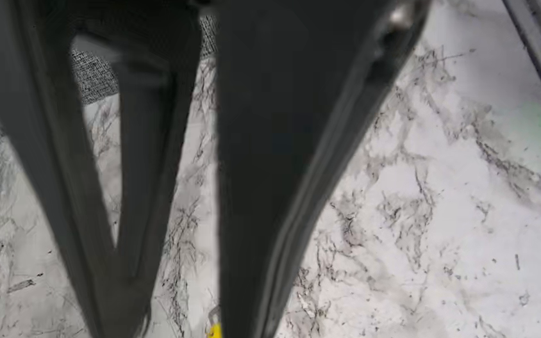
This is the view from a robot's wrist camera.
### If I'm looking through this camera, how far away is pixel (415, 296)? A rough figure will do.
35 cm

### Range to pixel (128, 133)? A rough figure will do.
11 cm

### Quick one: depth of pixel (532, 196)? A rough figure will do.
38 cm

### what is distance of pixel (18, 219) to the camera
A rough figure will do.
54 cm

### Which is farther out, pixel (474, 75) or pixel (153, 105)?
pixel (474, 75)

